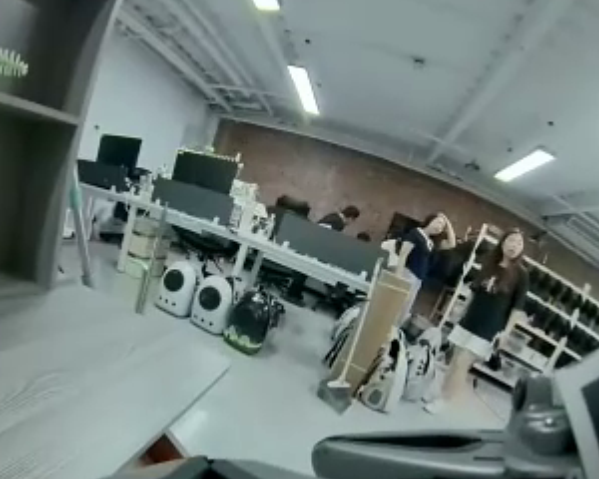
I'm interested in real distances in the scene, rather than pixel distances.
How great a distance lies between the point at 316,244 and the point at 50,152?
6.535 ft

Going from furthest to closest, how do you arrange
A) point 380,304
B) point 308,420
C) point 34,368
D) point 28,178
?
point 380,304, point 308,420, point 28,178, point 34,368

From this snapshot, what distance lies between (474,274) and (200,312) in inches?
157.43

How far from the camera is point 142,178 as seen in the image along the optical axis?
2.85m

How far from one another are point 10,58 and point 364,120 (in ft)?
16.46

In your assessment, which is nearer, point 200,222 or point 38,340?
point 38,340

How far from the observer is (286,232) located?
236.9 centimetres

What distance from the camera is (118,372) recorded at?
26.4 centimetres

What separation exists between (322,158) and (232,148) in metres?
1.57

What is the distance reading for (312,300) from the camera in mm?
4134

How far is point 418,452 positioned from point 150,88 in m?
4.83

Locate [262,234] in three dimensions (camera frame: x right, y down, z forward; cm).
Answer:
(-29.6, -4.5, 251.9)

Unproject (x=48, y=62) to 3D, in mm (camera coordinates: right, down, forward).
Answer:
(-372, -323, 369)

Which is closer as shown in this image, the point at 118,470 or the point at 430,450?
the point at 430,450

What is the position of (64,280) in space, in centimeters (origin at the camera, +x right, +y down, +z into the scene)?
(-41.0, 5.6, 42.6)

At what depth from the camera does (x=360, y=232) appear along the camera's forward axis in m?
5.04

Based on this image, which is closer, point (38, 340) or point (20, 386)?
point (20, 386)

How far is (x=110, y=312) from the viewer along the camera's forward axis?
15.36 inches

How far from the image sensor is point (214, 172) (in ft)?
8.36

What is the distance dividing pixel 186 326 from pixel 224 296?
375 millimetres

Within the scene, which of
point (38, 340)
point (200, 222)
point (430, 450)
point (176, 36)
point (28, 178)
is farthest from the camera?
point (176, 36)

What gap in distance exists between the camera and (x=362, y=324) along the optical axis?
1.95m

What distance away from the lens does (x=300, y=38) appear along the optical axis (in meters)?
3.21
